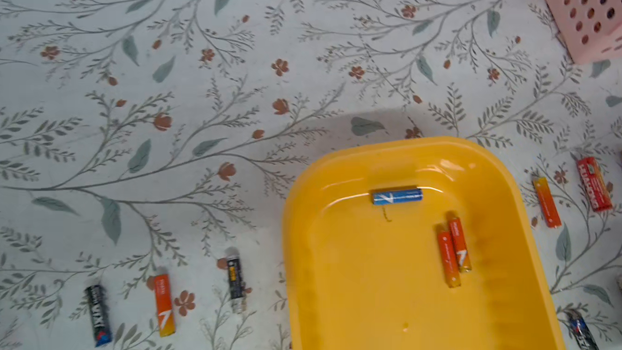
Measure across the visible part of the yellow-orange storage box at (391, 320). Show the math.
Real span ≈ 16.4 cm
Edges: (290, 331), (552, 303)
Apparent span = √((552 − 290)² + (331 − 303)²) = 263 px
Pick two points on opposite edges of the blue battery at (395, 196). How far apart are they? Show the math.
Real span ≈ 4.4 cm
Edges: (371, 198), (423, 194)
Apparent span = √((423 − 371)² + (198 − 194)²) = 52 px
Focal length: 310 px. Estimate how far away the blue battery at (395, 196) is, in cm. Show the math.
Depth = focal length × real span / apparent span = 310 × 4.4 / 52 = 26.2 cm
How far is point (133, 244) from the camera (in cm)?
25.4
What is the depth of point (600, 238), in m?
0.273
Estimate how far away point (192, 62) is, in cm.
29.5
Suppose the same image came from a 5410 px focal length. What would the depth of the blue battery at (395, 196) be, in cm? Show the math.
Depth = focal length × real span / apparent span = 5410 × 4.4 / 52 = 457.8 cm
